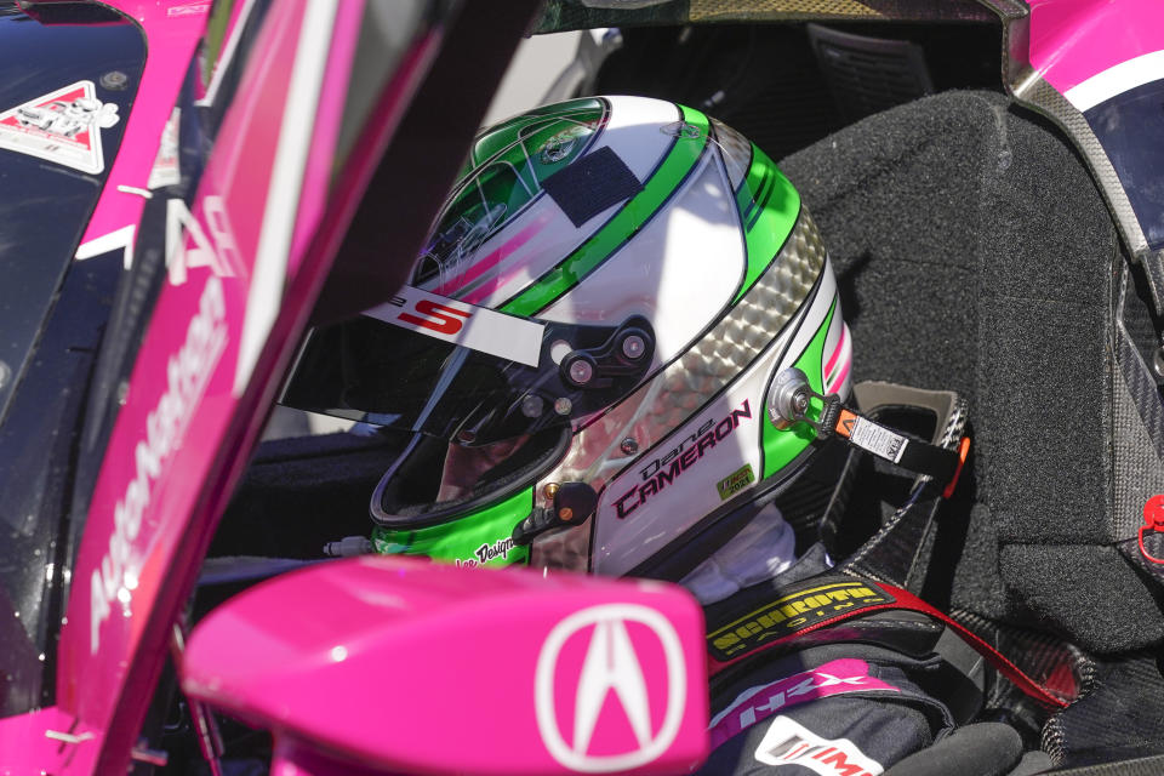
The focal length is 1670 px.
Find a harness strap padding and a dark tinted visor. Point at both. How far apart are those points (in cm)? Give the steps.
Harness strap padding: pixel (836, 610), depth ≈ 105.8 cm
Dark tinted visor: pixel (467, 378), depth ≈ 101.0 cm
Gap across the image ≈ 27.4 cm
Depth gap = 105.8 - 101.0 = 4.8 cm
Total distance = √(gap across the image² + depth gap²) = √(27.4² + 4.8²) = 27.8 cm
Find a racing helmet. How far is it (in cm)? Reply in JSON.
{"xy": [593, 344], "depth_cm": 101.7}
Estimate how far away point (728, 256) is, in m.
1.051
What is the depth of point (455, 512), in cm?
104.1
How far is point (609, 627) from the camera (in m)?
0.696
